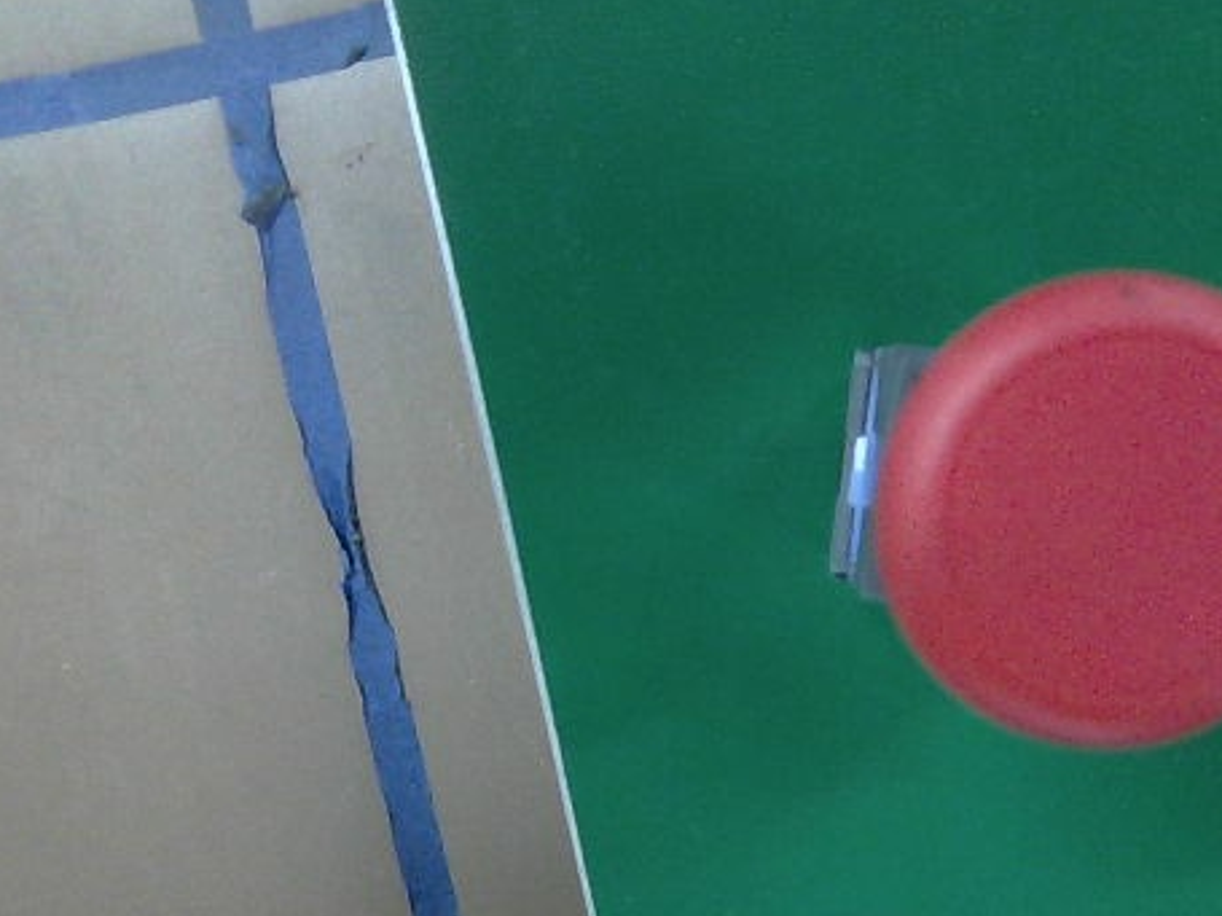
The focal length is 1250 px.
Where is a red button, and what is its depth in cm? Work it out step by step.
Position in the image: (1115, 492)
Opposite edges: (1114, 272), (1114, 745)
Size in pixels = 745 - 272 = 473 px
Actual size ≈ 4.8 cm
Depth = focal length · actual size / size in pixels = 1250 · 4.8 / 473 = 12.7 cm
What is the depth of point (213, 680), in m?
0.25
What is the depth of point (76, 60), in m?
0.23
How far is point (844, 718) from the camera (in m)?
0.18
